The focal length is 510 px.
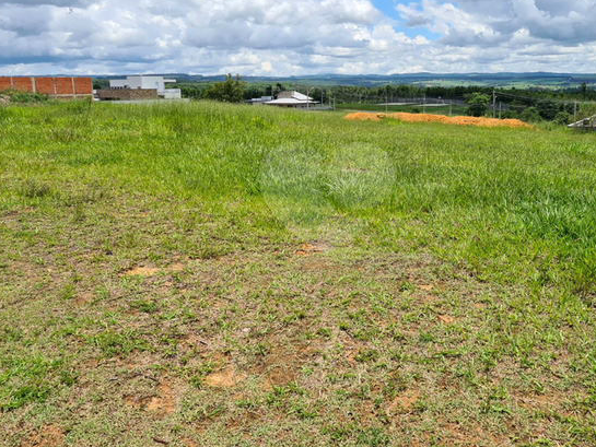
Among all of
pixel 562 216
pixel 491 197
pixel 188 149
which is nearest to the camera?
pixel 562 216

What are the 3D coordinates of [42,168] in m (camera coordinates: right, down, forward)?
(-3.53, -0.76, 7.22)

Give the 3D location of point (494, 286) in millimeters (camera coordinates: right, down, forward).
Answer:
(1359, 437, 3462)

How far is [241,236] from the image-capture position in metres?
4.59

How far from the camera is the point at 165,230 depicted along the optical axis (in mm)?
4795

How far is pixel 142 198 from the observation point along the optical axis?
19.1 feet

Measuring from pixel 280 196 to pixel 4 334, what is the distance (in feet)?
10.7

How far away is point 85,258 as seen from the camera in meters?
4.17

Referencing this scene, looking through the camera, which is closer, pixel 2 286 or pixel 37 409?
pixel 37 409

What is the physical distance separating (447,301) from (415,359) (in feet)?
2.35

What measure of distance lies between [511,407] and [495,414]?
0.31 ft

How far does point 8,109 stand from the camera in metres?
12.6

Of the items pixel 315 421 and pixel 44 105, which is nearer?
pixel 315 421

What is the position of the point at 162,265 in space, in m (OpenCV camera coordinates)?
(-1.04, 0.32, 4.01)

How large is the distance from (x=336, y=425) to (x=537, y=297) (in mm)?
1749

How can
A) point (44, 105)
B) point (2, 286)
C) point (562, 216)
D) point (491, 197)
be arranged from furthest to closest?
point (44, 105), point (491, 197), point (562, 216), point (2, 286)

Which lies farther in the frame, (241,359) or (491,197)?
(491,197)

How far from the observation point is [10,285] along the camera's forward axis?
3.68 m

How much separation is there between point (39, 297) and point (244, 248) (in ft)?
5.03

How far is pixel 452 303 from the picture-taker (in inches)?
129

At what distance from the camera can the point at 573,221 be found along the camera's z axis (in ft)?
14.2

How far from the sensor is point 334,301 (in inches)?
133

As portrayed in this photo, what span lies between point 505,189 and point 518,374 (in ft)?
11.7
